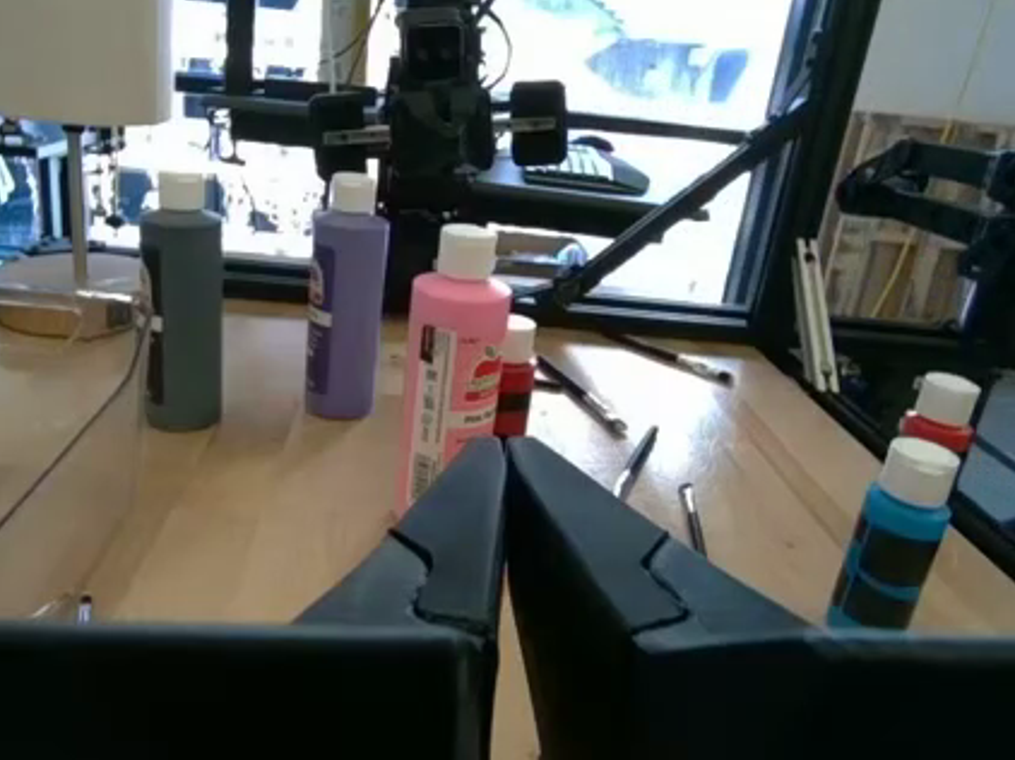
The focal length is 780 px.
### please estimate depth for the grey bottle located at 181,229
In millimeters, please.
456

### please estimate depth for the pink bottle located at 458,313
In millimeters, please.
373

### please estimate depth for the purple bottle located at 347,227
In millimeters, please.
488

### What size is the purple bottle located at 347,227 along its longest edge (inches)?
6.5

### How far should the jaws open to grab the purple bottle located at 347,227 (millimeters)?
46

